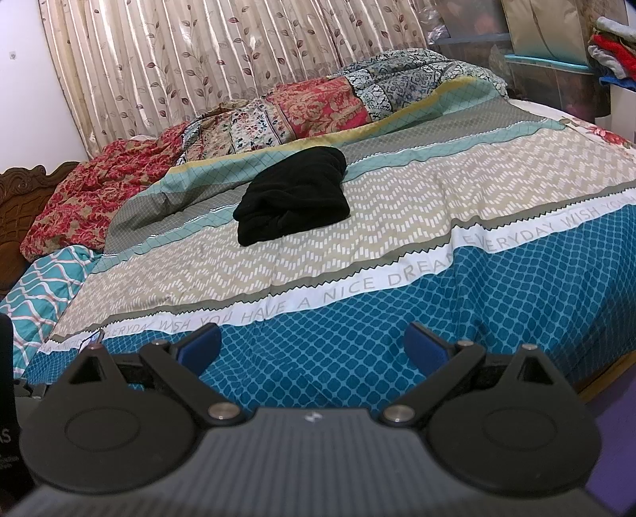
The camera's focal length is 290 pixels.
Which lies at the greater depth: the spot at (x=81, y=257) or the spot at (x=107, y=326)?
spot at (x=81, y=257)

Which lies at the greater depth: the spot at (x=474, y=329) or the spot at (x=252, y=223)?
spot at (x=252, y=223)

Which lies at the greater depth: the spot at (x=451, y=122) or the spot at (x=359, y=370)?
spot at (x=451, y=122)

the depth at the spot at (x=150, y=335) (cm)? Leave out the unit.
38.7

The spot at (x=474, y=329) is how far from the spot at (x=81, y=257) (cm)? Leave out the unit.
106.7

